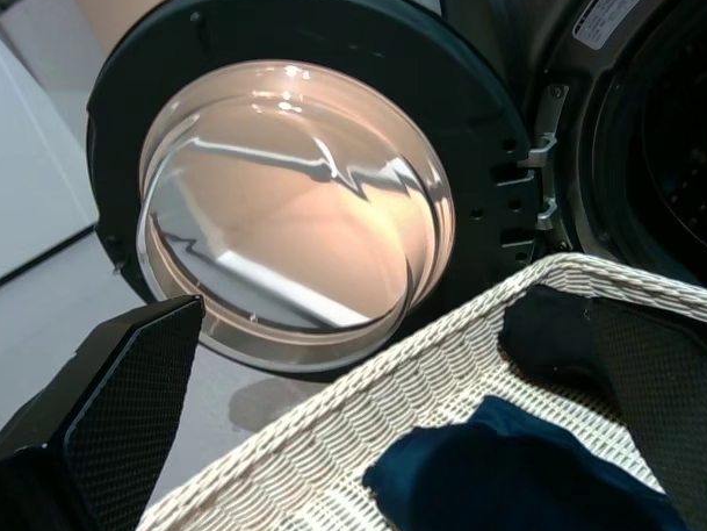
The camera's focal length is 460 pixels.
> What distance separates the navy garment at (x=524, y=471) from the camera? Tell me briefly.
26.6 cm.
> What's the range from the camera to point (x=79, y=418)? Tell me briefly.
Point (x=79, y=418) sits about 6.3 cm away.
> Quick one: point (x=142, y=334) or point (x=315, y=447), which is farther out from the camera? Tell me briefly.
I think point (x=315, y=447).
